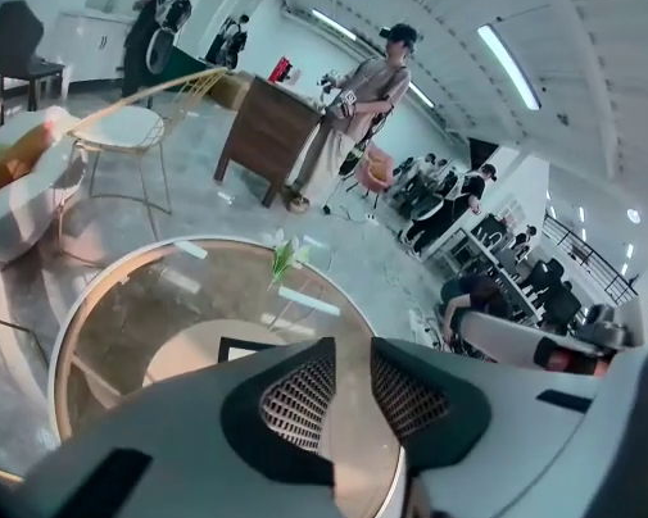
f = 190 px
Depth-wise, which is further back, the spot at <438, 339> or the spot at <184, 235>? spot at <438, 339>
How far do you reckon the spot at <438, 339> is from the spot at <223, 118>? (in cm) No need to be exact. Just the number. 366
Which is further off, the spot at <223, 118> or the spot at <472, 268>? spot at <472, 268>
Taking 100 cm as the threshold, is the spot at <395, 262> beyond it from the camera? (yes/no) Yes.
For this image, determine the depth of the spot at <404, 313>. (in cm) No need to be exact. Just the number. 147
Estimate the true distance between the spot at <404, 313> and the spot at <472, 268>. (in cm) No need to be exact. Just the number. 202
